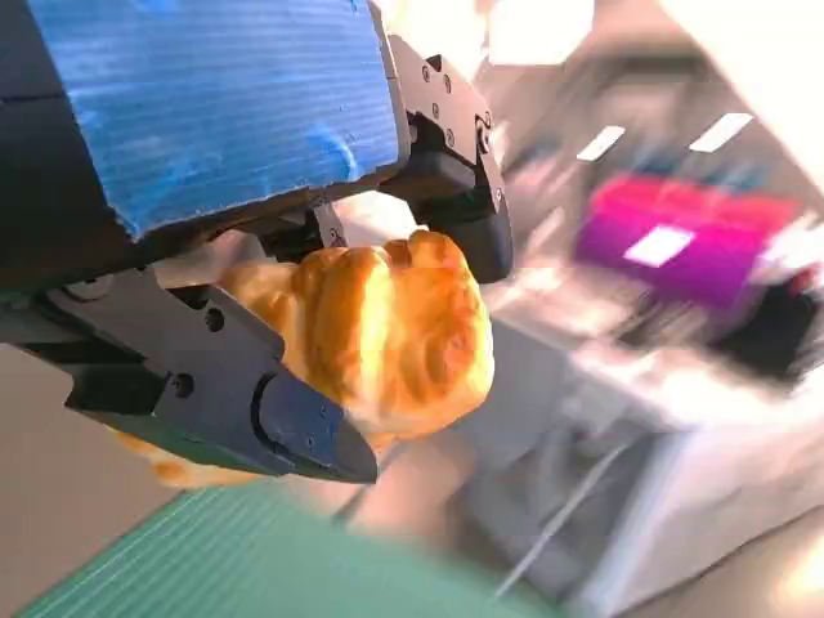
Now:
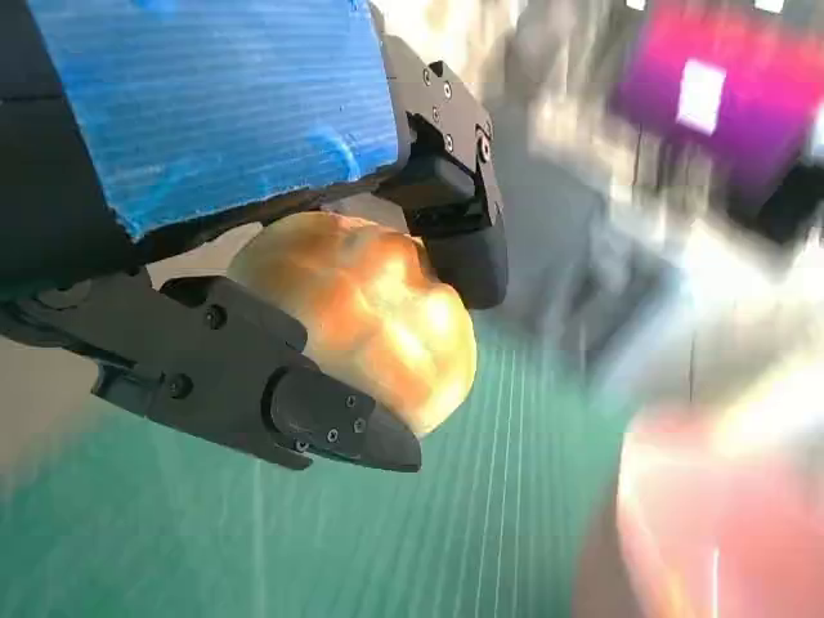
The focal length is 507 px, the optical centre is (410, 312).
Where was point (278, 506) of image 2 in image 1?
out of view
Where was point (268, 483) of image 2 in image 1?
out of view
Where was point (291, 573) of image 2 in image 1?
out of view
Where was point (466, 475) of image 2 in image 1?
out of view
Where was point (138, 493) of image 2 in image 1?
out of view
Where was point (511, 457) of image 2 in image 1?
out of view
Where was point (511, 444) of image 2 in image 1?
out of view
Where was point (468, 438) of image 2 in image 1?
out of view
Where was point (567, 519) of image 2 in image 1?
out of view
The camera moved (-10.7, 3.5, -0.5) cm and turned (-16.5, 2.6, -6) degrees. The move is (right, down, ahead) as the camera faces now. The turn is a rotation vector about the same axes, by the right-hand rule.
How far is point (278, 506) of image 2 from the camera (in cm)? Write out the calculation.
In image 1: out of view, so can't triangulate
Estimated depth ≈ 23.0 cm
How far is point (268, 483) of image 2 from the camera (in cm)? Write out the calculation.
In image 1: out of view, so can't triangulate
Estimated depth ≈ 23.7 cm
